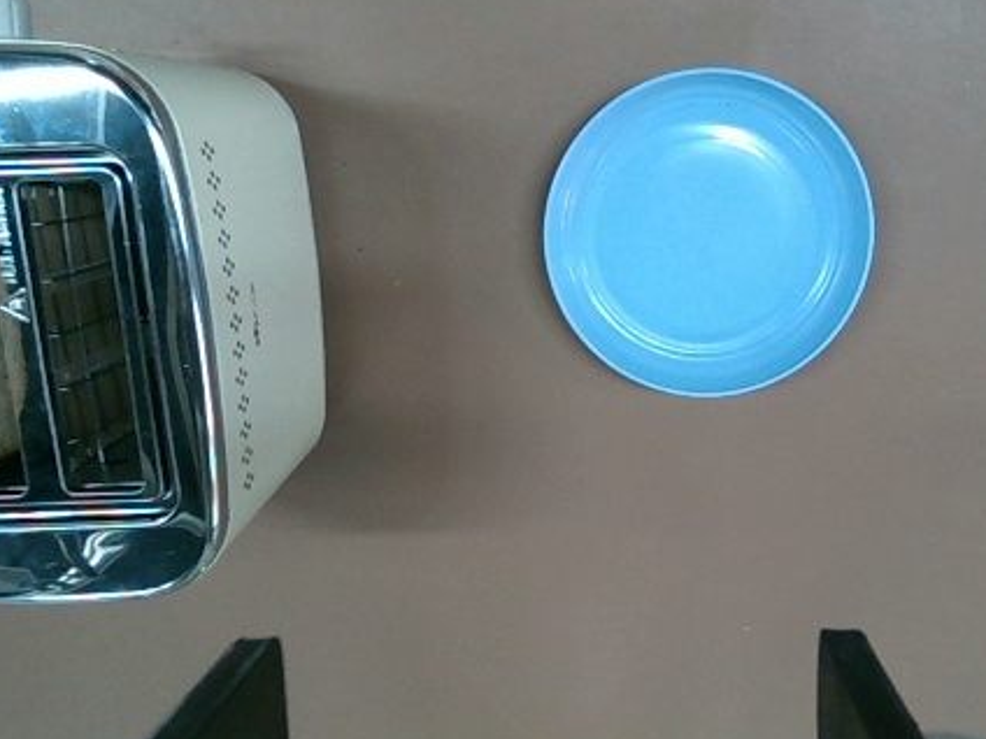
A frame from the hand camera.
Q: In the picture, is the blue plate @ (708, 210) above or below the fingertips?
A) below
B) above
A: B
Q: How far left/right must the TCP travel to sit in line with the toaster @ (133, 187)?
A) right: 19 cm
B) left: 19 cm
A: B
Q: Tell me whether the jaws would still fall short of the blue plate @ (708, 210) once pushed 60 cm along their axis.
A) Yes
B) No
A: B
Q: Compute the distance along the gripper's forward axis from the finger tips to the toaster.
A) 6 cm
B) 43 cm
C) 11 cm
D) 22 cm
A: D
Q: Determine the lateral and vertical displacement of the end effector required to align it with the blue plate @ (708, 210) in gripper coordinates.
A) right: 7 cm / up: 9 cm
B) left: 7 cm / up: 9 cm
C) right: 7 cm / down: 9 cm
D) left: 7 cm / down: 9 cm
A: A
